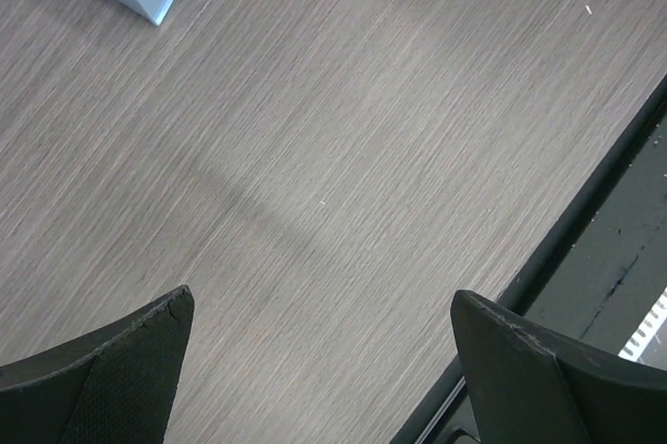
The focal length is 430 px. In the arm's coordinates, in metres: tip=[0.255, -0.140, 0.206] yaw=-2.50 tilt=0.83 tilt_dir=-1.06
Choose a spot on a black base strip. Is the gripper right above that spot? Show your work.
Black base strip: at (631, 263)
Going straight down, the gripper lands at: (293, 251)
Offset right in the image ≈ 0.314 m
Offset up in the image ≈ -0.015 m
Image right, in the arm's axes = (cos(yaw), sin(yaw)) = (cos(-2.50), sin(-2.50)) = (-0.801, -0.598)
Image up, in the arm's axes = (-sin(yaw), cos(yaw)) = (0.598, -0.801)
Move = offset right * image right + offset up * image up = 0.314 * (-0.801, -0.598) + (-0.015) * (0.598, -0.801) = (-0.260, -0.176) m
Target = tip + move = (0.255, -0.140) + (-0.260, -0.176) = (-0.005, -0.316) m
Distance to move = sqrt((-0.260)^2 + (-0.176)^2) = 0.314 m
Lined up (within 0.02 m)? 0.314 >= 0.02, so no
